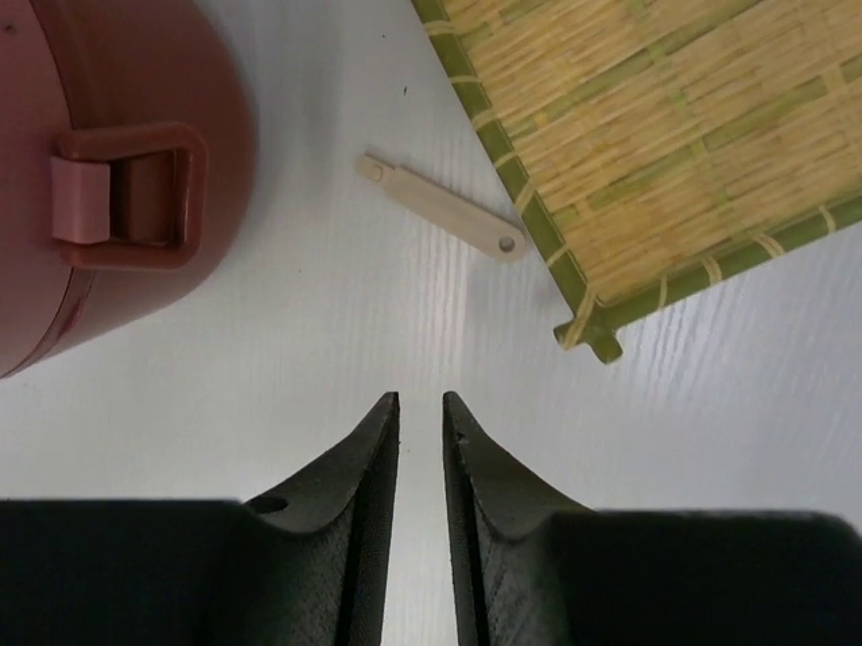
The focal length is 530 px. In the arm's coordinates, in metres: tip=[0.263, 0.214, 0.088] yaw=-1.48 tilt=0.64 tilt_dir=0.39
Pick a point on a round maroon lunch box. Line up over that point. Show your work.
Round maroon lunch box: at (127, 131)
Where the gripper would land: (457, 330)
Error right in the image ≈ -0.064 m
Error up in the image ≈ 0.069 m
Image right, in the arm's axes = (cos(yaw), sin(yaw)) = (cos(-1.48), sin(-1.48)) = (0.091, -0.996)
Image up, in the arm's axes = (-sin(yaw), cos(yaw)) = (0.996, 0.091)
Move = error right × image right + error up × image up = -0.064 × (0.091, -0.996) + 0.069 × (0.996, 0.091) = (0.063, 0.070) m
Target = tip + move = (0.263, 0.214) + (0.063, 0.070) = (0.326, 0.284) m
Length of the move = √(0.063² + 0.070²) = 0.094 m
Lined up before the move (within 0.02 m)? 0.094 ≥ 0.02, so no
